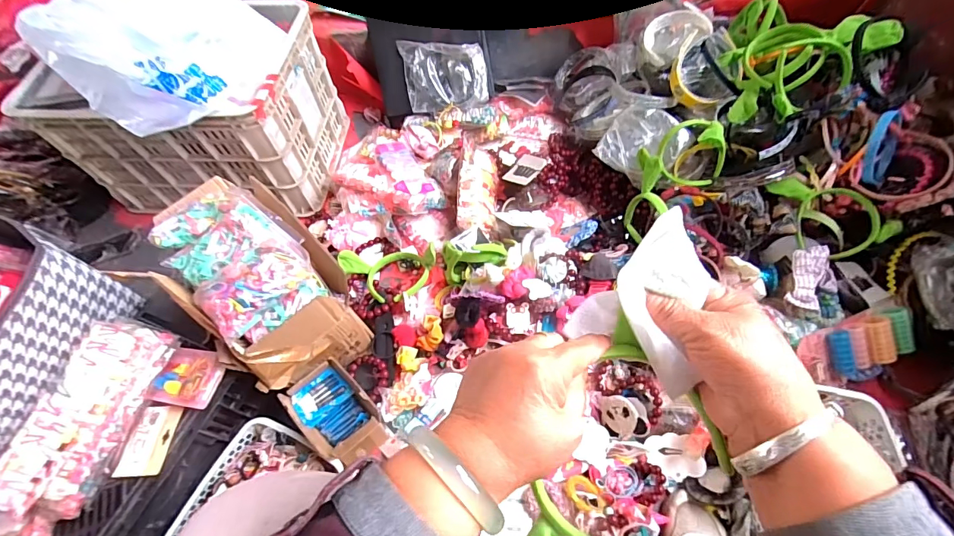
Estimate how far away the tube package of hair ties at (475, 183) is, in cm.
93.8
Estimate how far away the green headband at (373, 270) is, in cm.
85.8
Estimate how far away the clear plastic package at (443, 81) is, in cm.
103.0
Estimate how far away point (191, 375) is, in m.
0.60
